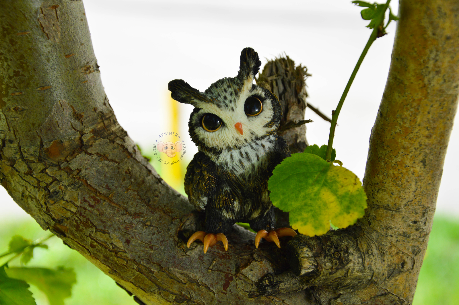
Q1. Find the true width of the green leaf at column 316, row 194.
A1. Approx. 4.4cm.

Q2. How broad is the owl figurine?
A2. Approx. 5.2cm.

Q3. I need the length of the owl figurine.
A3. Approx. 10.8cm.

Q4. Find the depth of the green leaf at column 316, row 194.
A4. Approx. 16.4cm.

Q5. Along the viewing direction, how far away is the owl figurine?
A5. Approx. 20.1cm.

